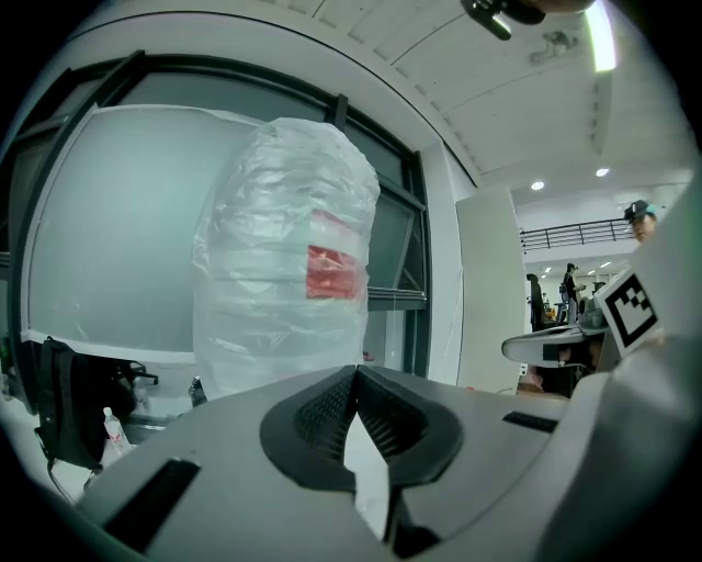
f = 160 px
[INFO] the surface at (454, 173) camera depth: 129.4 centimetres
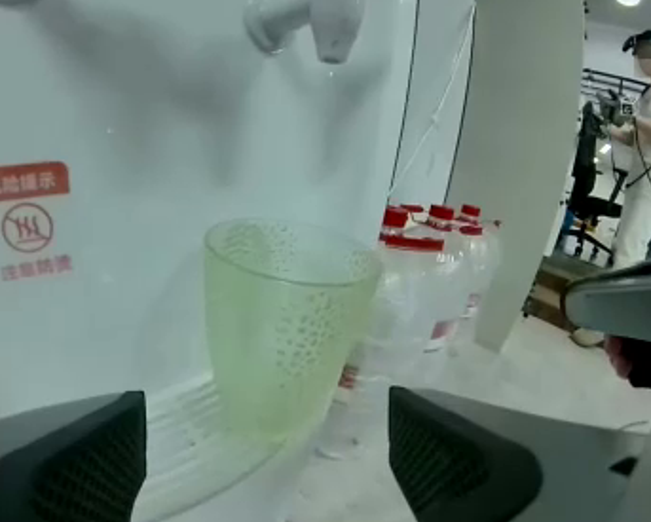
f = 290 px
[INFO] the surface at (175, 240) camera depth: 11.4 centimetres
